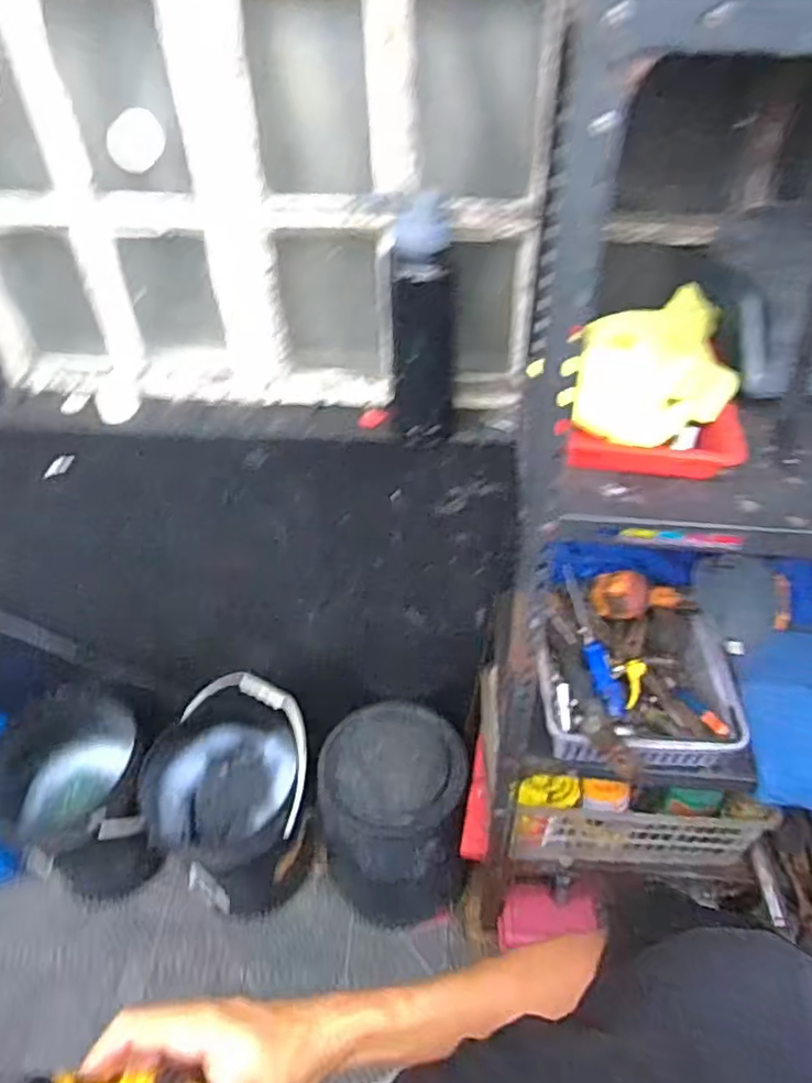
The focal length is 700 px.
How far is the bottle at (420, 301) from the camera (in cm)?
82.0
